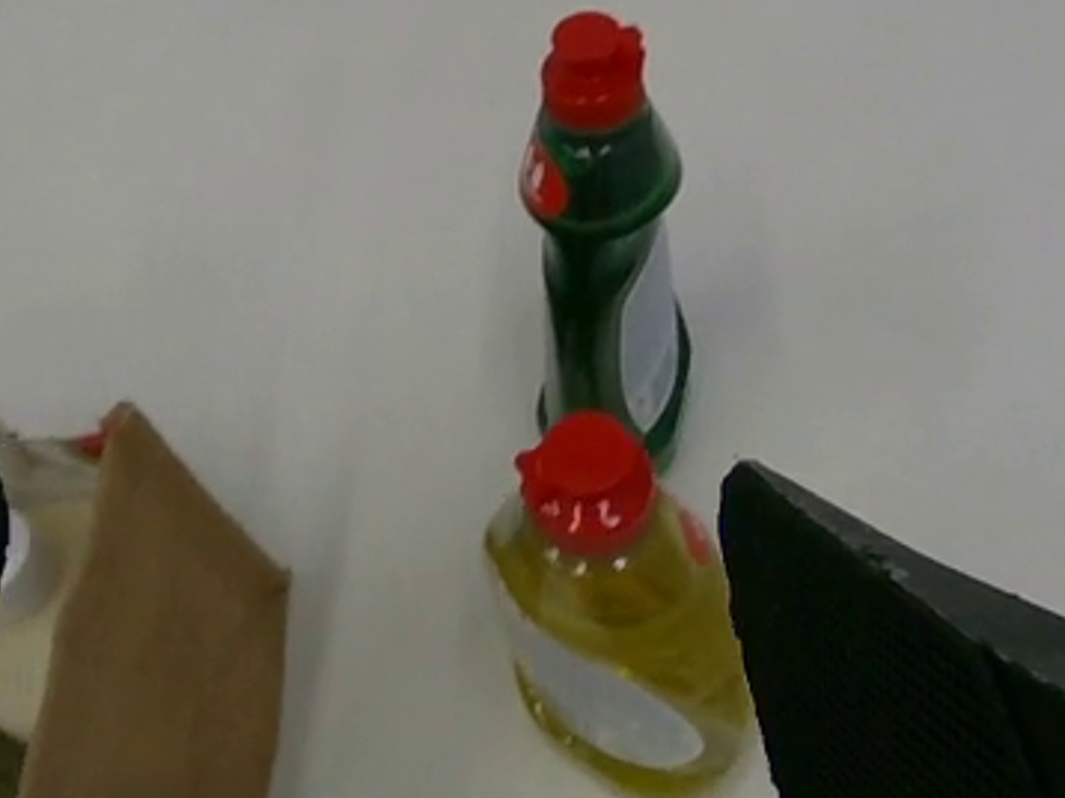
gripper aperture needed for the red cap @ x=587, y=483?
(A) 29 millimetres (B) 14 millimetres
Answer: A
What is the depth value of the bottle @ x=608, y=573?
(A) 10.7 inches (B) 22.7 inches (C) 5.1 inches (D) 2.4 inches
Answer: A
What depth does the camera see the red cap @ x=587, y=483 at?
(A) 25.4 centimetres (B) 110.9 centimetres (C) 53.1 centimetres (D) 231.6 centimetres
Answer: A
